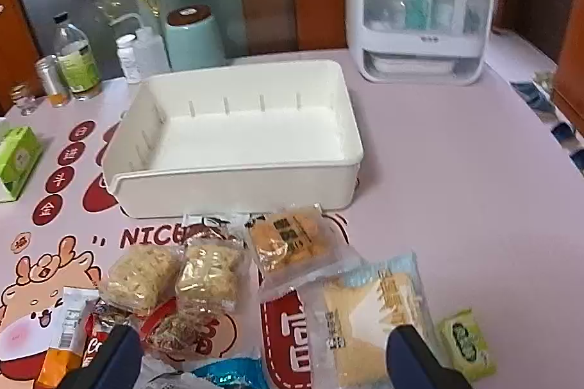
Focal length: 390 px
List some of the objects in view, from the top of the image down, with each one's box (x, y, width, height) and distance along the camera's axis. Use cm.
1. teal canister: [165, 4, 62, 67], 66.5 cm
2. plastic bottle green label: [58, 43, 43, 50], 70.0 cm
3. white storage box: [103, 60, 260, 158], 58.4 cm
4. orange and white packet: [37, 287, 62, 101], 36.4 cm
5. green snack packet: [438, 310, 58, 73], 32.8 cm

